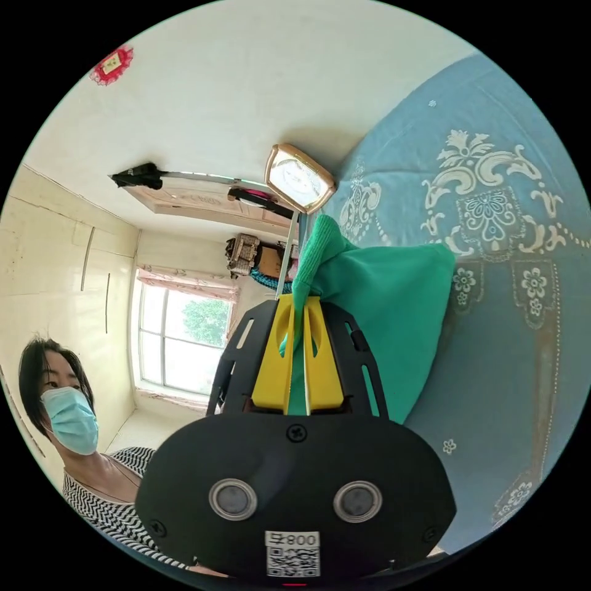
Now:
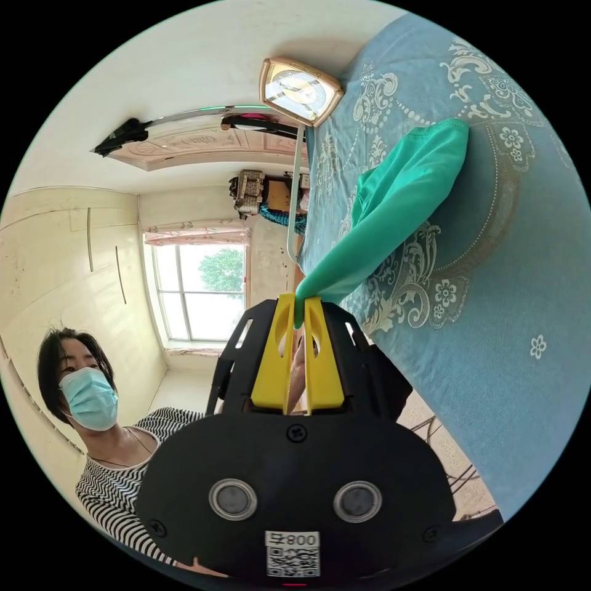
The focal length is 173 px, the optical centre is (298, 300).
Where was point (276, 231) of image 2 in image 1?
[264, 293]
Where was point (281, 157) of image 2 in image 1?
[276, 228]
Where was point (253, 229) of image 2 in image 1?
[241, 289]
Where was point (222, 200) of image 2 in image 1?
[217, 256]
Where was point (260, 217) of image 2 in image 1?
[250, 278]
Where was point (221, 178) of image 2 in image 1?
[220, 236]
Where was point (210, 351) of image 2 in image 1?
[182, 401]
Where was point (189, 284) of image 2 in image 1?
[172, 329]
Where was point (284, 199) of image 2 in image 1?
[275, 266]
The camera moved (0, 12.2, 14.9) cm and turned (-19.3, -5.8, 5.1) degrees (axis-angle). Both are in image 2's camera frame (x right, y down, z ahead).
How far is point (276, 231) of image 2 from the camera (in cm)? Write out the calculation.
Match in image 1: (264, 293)
Lens distortion: small
With the camera's turn undone = (264, 293) rotated by (19.3, 5.8, -5.1) degrees = (277, 235)
Shift in y = 235 - 231 = 4 px, too small to triangulate
Depth by eye ≈ 391.7 cm
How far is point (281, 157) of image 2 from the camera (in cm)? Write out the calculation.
Match in image 1: (276, 228)
Lens distortion: too large to triangulate
Depth by eye ≈ 212.1 cm
